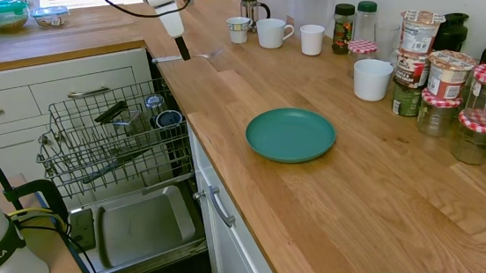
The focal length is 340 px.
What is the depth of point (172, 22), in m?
0.79
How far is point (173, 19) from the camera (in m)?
0.79
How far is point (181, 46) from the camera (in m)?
0.91
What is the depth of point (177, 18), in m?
0.79
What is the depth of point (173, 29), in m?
0.80
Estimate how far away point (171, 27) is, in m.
0.80
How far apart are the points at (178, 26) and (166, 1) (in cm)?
6.0
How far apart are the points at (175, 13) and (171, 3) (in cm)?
2.3
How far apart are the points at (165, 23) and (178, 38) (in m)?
0.11
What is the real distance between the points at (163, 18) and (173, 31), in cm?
3.6
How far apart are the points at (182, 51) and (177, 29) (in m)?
0.13
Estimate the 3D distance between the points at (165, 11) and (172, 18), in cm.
2.1
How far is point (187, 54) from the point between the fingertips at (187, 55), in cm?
1.3
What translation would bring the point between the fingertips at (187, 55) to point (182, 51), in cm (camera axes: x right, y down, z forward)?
-0.5, -0.5, -2.4
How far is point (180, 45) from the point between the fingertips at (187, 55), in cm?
4.4
